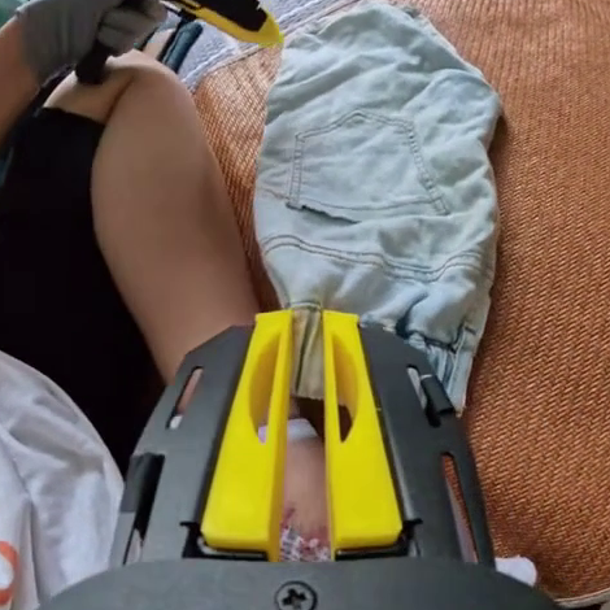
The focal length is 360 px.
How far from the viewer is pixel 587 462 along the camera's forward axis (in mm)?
182

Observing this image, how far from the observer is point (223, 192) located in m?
0.33

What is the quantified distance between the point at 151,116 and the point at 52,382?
0.23 metres

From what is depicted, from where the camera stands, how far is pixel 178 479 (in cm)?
6.7

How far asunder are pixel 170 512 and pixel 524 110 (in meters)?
0.38

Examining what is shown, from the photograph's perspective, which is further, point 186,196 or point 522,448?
point 186,196

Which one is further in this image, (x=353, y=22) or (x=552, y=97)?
(x=353, y=22)

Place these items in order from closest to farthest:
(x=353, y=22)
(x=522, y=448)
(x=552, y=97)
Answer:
(x=522, y=448), (x=552, y=97), (x=353, y=22)

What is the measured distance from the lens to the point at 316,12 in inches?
16.08

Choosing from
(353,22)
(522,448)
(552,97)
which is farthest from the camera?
(353,22)

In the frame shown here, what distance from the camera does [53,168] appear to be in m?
0.26

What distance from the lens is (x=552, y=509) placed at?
0.18 metres

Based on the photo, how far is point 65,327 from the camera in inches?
10.73

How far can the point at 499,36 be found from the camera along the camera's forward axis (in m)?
0.30

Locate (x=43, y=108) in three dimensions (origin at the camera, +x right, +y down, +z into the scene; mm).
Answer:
(-239, -180, 257)

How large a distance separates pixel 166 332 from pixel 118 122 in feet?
0.60

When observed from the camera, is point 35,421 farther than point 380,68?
No

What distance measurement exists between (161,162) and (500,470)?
0.34 meters

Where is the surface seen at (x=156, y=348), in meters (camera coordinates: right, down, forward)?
(-0.122, 0.034, 0.284)

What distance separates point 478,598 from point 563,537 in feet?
0.74

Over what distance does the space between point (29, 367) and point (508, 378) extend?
36.6 cm

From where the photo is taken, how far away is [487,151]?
263 mm

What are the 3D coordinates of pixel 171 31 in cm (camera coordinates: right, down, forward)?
(-22.1, -44.7, 48.3)
